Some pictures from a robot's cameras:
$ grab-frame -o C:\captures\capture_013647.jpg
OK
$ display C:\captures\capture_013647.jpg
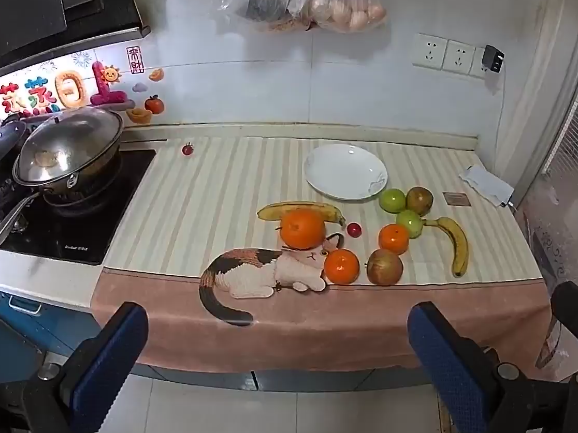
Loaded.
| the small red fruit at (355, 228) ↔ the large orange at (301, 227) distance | 132 mm. |
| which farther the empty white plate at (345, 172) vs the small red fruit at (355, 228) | The empty white plate. |
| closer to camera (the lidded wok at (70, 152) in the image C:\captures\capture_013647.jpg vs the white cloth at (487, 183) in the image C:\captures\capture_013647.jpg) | The lidded wok. |
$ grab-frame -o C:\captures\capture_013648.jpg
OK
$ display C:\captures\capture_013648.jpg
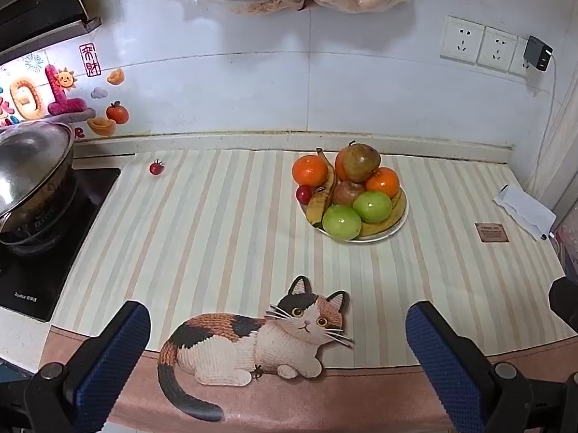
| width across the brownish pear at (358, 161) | 62 mm. |
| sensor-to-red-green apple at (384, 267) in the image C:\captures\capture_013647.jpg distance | 537 mm. |
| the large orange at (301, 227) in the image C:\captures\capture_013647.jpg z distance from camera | 588 mm. |
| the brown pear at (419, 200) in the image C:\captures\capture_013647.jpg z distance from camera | 657 mm. |
